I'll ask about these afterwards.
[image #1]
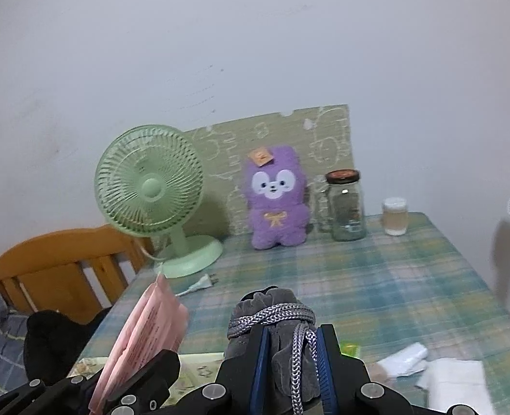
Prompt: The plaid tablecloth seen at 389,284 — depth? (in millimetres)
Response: 440 millimeters

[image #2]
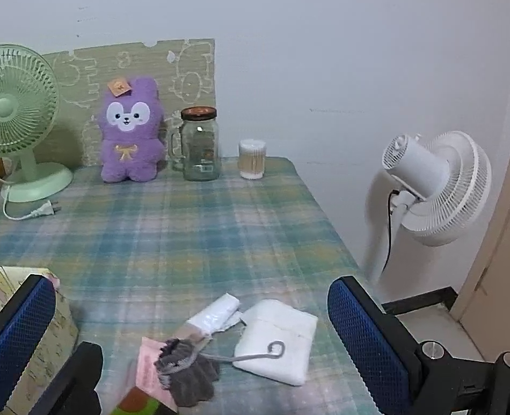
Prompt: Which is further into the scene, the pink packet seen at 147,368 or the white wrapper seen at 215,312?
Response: the white wrapper

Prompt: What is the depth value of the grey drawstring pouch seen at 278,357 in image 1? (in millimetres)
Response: 106 millimeters

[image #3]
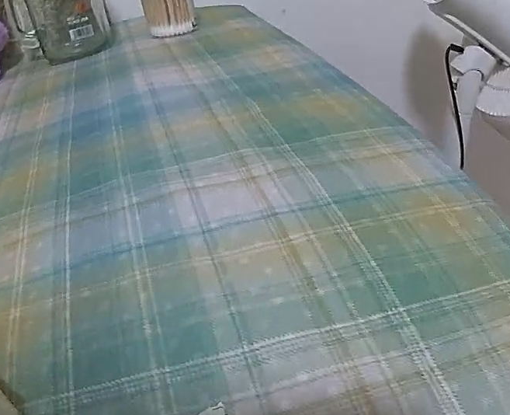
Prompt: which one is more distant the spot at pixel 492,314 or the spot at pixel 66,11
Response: the spot at pixel 66,11

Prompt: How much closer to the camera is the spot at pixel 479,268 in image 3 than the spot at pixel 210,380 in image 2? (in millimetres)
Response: 84 millimeters

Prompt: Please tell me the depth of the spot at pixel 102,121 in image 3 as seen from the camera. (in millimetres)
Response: 326 millimeters

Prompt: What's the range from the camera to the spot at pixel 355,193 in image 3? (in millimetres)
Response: 228 millimeters

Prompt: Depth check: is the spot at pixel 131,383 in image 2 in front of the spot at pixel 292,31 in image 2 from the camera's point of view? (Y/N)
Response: Y

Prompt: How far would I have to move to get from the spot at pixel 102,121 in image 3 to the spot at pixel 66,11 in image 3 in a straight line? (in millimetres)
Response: 221 millimeters

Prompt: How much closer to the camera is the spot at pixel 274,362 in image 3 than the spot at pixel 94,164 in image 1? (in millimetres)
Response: 590 millimeters

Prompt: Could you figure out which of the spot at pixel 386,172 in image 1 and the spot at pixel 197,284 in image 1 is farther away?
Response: the spot at pixel 386,172 in image 1

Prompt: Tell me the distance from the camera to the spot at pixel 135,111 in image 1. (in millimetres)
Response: 686 millimeters

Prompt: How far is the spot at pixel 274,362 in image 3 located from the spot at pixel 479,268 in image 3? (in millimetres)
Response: 98 millimeters

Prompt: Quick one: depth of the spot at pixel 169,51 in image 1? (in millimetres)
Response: 629 millimeters

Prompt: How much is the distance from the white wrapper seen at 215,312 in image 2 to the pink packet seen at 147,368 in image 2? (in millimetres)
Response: 104 millimeters

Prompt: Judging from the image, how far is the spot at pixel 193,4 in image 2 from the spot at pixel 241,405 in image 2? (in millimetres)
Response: 703 millimeters

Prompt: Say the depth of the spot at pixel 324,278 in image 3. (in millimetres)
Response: 183 millimeters

